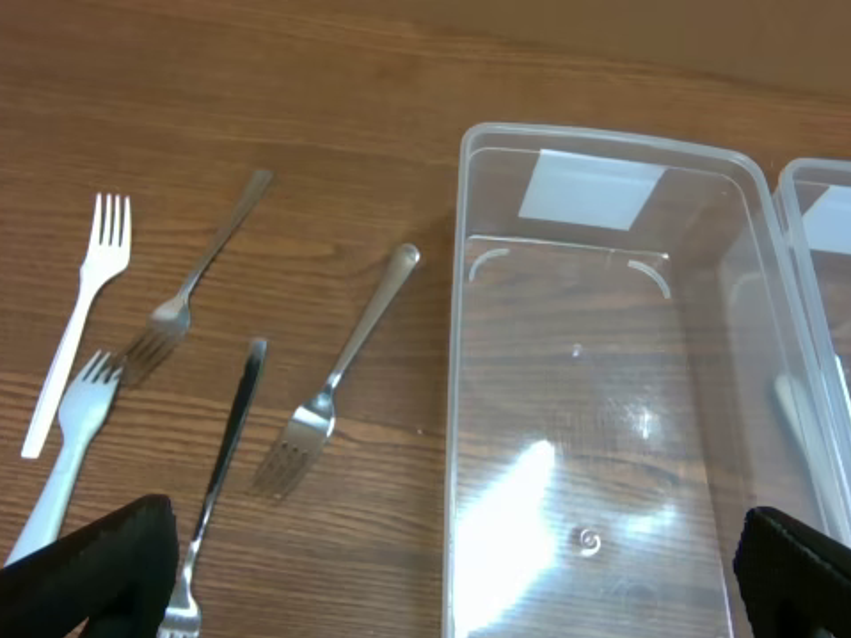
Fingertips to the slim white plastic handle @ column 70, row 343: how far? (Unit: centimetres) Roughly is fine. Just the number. 35
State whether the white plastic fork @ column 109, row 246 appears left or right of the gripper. left
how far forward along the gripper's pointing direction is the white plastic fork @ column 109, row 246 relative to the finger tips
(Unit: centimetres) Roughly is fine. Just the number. 29
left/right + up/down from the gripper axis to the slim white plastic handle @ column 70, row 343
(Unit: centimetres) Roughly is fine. left 24 / down 9
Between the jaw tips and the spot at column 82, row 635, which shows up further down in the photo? the spot at column 82, row 635
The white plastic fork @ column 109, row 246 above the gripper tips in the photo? yes
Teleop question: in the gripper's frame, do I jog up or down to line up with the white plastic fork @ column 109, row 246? down
